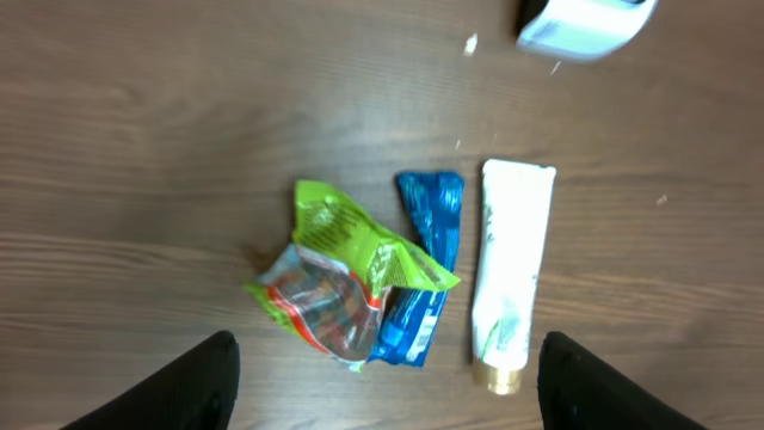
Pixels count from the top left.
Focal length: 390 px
A tray lid slides in from the camera's right side. Which is hidden first: the green packet at x=338, y=231 or the white tube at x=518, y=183? -> the white tube
Suppose the blue packet at x=431, y=190 was the goal and the gripper had been traveling to the right as the camera sees it. Has it stopped short or overshot? -> stopped short
With a barrier placed midway between the green packet at x=338, y=231 and the white tube, which side of it in the image, right or left, would the arm reach to grab the white tube? -> right
